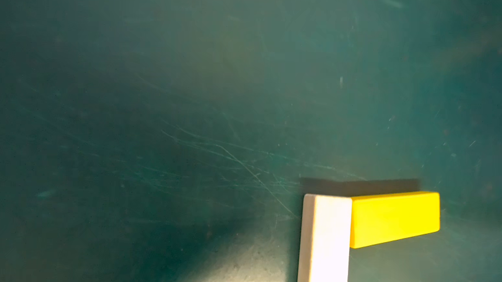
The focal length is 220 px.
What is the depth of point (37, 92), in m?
0.086
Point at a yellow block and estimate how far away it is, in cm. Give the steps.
Pixel: (394, 216)
Endpoints: (392, 194), (396, 239)
Span in the image = √((396 - 392)² + (239 - 194)²) = 45 px
Real span ≈ 2.9 cm
Depth = focal length · real span / span in the image = 220 · 2.9 / 45 = 14.2 cm
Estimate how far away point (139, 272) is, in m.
0.100
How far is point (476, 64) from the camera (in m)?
0.208
